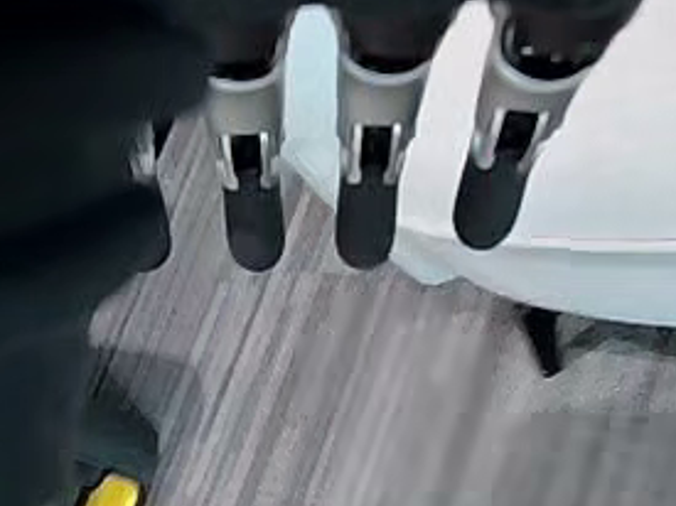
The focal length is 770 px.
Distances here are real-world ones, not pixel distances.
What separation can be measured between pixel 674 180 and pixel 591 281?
11.6cm

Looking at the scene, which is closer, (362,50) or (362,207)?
(362,50)

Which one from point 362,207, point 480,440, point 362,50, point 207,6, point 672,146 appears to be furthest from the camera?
point 480,440

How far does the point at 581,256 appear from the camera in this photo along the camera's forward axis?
1.491 feet

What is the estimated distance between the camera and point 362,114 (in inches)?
5.62

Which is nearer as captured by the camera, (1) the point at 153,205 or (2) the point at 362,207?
(1) the point at 153,205

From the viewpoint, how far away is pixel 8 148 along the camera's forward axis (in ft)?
0.156

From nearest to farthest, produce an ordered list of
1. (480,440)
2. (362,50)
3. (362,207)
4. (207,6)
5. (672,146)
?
(207,6), (362,50), (362,207), (672,146), (480,440)

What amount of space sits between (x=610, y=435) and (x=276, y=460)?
345 mm

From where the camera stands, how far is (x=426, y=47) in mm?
122

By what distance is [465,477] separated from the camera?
0.722 metres

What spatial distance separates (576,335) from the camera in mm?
745

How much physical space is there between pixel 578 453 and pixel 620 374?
77 mm

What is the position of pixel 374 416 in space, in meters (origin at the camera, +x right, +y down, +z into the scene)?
(0.041, 0.171, 0.807)

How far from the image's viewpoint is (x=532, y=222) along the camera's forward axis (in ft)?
1.468

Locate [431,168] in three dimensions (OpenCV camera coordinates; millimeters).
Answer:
(53, -46, 478)

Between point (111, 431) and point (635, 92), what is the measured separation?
71.6cm

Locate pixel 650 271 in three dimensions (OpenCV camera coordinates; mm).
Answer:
(164, 13, 448)

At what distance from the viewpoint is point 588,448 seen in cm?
68.5

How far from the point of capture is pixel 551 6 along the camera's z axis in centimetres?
8.2

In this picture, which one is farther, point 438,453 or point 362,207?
point 438,453

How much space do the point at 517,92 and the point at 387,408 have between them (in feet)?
2.263

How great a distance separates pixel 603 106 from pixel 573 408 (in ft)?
1.260
